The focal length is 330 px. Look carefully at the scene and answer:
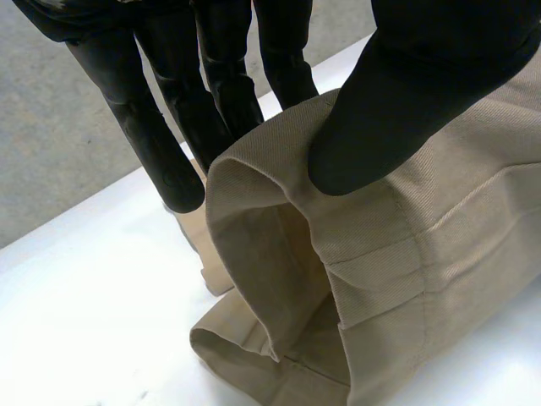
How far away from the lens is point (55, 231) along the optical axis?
62.8cm

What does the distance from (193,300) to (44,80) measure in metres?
0.583

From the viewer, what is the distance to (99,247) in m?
0.486

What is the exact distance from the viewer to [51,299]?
414mm

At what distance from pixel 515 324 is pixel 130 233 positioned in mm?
454

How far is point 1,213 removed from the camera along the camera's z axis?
66.2 cm

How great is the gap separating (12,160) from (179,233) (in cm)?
46.5

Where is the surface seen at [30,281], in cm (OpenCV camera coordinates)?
(-35.8, 11.2, 48.8)

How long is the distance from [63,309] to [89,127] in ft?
1.446

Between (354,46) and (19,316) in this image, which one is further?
(354,46)

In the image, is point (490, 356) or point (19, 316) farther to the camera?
point (19, 316)

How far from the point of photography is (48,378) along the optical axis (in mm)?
297

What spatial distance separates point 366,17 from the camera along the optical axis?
930 millimetres

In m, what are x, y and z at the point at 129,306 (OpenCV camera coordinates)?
(-0.145, 0.103, 0.339)

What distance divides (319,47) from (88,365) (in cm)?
87.5

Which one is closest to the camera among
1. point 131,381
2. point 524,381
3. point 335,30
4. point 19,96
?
point 524,381

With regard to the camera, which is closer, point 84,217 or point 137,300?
point 137,300

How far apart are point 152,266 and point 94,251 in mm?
151

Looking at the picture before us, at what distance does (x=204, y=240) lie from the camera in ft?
1.249

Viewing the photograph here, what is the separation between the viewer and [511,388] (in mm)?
160

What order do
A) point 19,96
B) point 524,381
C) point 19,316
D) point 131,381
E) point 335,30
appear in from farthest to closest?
1. point 335,30
2. point 19,96
3. point 19,316
4. point 131,381
5. point 524,381

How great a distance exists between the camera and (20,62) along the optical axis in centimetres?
60.4

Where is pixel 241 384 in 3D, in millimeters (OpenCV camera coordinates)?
(-20, 117, 216)
